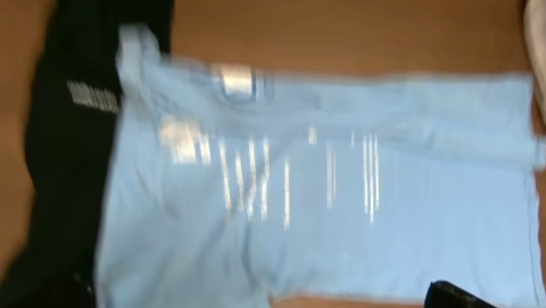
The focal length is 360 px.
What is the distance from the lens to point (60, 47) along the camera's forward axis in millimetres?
459

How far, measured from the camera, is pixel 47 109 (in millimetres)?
434

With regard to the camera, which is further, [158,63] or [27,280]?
[158,63]

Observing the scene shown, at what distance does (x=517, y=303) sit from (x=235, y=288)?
0.408 metres

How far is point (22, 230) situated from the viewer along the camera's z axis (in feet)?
1.401

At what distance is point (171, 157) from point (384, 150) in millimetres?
307

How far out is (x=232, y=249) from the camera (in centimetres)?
46.8

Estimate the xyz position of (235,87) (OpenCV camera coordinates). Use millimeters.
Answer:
(-54, -96, 516)

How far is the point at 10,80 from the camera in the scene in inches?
18.23

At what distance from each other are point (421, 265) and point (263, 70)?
36.1 cm

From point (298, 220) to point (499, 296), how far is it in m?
0.315

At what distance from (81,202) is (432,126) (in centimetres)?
50.5

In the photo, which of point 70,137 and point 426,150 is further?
point 426,150

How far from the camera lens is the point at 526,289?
1.720 ft

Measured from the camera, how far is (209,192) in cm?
47.9

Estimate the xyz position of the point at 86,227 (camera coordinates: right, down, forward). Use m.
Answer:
(-0.227, 0.089, 0.418)

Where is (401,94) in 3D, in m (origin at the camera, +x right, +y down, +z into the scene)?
(0.195, -0.090, 0.557)

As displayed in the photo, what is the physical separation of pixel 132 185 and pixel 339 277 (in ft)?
0.986

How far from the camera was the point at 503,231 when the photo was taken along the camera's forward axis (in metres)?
0.538

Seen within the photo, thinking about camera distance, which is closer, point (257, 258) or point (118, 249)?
point (118, 249)

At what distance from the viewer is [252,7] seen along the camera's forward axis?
54.6cm
